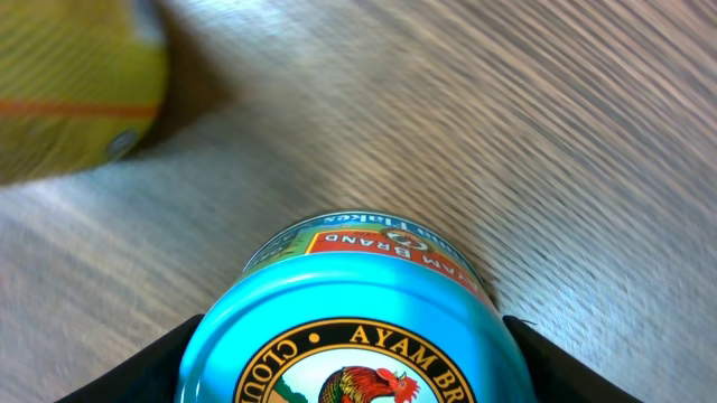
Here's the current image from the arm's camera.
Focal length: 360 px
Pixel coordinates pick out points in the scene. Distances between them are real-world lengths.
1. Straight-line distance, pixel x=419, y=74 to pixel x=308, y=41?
About 0.028 metres apart.
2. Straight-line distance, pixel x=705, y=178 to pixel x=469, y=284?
About 0.069 metres apart.
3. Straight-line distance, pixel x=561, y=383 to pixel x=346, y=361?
About 0.039 metres apart.
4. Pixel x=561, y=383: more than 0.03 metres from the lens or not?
yes
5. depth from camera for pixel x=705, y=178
0.088 metres from the camera.
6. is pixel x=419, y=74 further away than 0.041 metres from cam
yes
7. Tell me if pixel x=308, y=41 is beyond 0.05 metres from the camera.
yes
